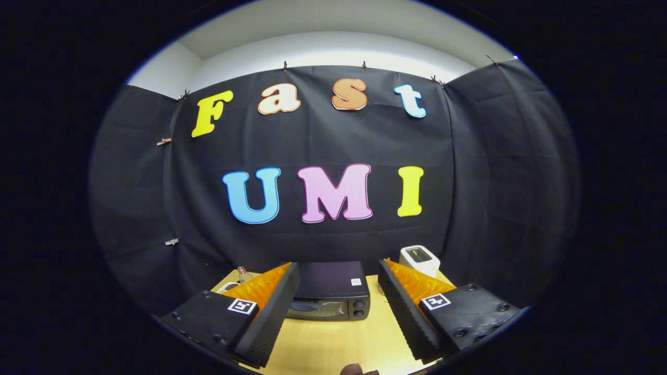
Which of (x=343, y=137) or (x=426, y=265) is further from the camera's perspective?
(x=343, y=137)

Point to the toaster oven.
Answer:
(329, 292)

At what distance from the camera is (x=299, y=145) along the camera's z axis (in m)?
0.81

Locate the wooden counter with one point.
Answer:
(333, 344)

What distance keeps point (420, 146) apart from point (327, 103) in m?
0.61

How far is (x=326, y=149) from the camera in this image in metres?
0.83

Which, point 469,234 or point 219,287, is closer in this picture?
point 219,287

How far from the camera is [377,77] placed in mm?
812

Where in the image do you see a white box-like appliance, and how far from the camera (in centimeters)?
(420, 259), 61.1 centimeters

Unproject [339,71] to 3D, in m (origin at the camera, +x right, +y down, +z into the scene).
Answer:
(0.007, -0.832, 0.773)

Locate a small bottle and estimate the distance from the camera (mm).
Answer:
[242,272], 525 mm

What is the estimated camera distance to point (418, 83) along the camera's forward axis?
84.6cm

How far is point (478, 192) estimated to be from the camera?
78.9 centimetres

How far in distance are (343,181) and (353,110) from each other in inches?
18.07

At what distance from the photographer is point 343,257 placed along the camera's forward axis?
890 millimetres

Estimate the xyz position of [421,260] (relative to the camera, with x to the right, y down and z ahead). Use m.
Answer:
(0.360, 0.349, 0.603)

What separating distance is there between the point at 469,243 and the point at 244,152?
5.056 ft

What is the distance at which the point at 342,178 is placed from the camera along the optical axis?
2.797 ft

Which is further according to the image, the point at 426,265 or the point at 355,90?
the point at 355,90

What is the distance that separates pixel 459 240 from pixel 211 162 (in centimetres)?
167.8

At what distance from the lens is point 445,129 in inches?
35.31
